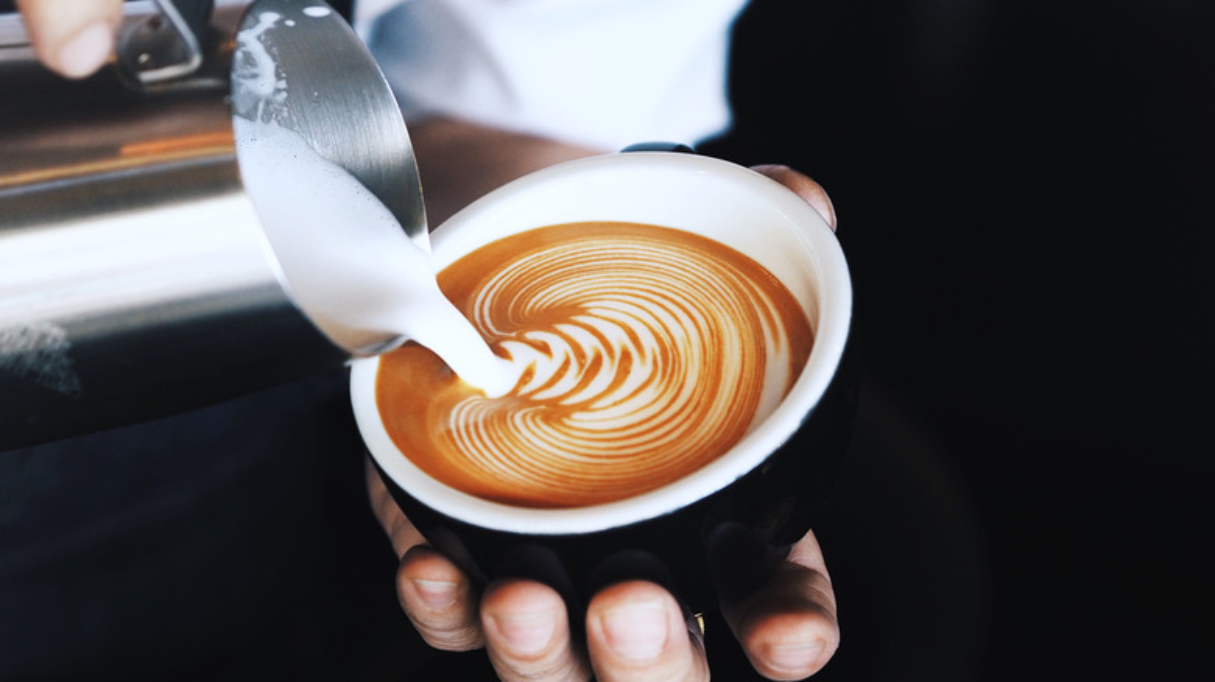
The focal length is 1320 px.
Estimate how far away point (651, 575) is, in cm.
27.0
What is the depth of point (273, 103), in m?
0.293
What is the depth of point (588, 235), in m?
0.347
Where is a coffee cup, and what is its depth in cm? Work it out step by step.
Position in the image: (725, 488)
Edge pixels: (556, 586), (767, 179)
Size in the image = sqrt((767 - 556)^2 + (586 - 179)^2) = 458 px
True size: about 9.5 cm
Depth = focal length * true size / size in the image = 1320 * 9.5 / 458 = 27.4 cm
